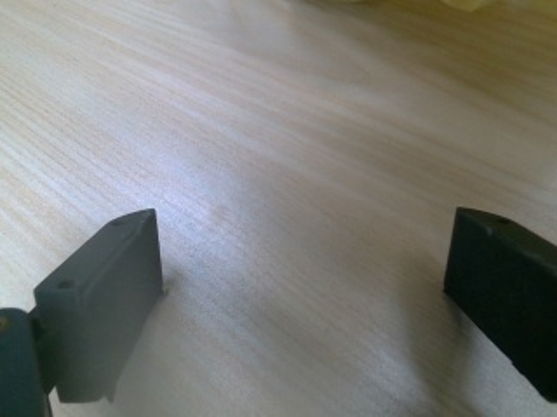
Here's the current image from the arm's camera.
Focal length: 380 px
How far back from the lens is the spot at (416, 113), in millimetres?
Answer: Estimated at 135 mm.
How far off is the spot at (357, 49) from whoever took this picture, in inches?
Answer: I'd estimate 6.0 in.
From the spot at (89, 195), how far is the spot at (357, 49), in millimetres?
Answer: Straight line: 114 mm.
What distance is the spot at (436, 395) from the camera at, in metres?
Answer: Looks like 0.092 m.
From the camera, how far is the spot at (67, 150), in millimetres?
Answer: 125 mm, roughly.
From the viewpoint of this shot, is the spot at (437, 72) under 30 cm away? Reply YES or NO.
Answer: YES
